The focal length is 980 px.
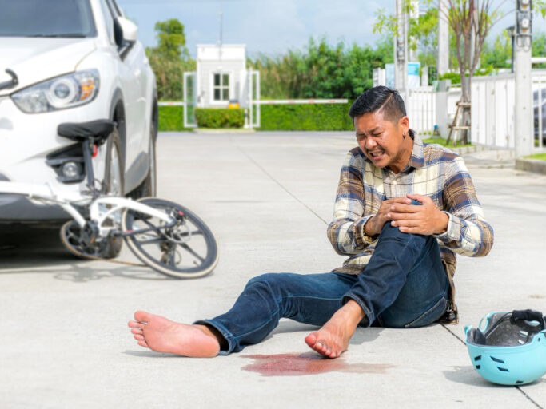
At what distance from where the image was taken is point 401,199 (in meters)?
3.95

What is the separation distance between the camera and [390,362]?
400 centimetres

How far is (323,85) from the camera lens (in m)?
42.5

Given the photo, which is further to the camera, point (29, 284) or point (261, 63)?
point (261, 63)

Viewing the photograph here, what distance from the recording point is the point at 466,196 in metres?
4.26

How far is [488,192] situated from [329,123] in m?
29.3

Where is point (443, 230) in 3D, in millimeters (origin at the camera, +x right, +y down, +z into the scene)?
(698, 106, 4011)

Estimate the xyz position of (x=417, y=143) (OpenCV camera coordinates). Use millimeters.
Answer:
(637, -269, 4308)

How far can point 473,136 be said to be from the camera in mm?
19067

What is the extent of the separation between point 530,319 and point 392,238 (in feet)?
2.12

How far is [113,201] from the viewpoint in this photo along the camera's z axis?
5.93 meters

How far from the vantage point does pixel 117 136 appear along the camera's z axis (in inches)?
271

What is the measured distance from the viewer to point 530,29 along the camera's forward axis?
16.4m

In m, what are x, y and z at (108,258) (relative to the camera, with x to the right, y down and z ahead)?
(-1.14, 0.37, 6.78)

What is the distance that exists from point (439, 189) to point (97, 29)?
3416 millimetres

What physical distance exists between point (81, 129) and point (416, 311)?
2.64m

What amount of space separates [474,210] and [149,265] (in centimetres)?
241

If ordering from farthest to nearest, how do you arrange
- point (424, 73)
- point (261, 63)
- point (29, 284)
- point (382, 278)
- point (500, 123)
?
1. point (261, 63)
2. point (424, 73)
3. point (500, 123)
4. point (29, 284)
5. point (382, 278)

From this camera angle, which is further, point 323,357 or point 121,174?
point 121,174

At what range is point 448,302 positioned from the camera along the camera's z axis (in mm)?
4475

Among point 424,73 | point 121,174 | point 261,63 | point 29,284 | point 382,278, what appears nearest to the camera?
point 382,278

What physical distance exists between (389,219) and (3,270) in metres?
3.32

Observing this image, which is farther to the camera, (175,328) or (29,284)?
(29,284)
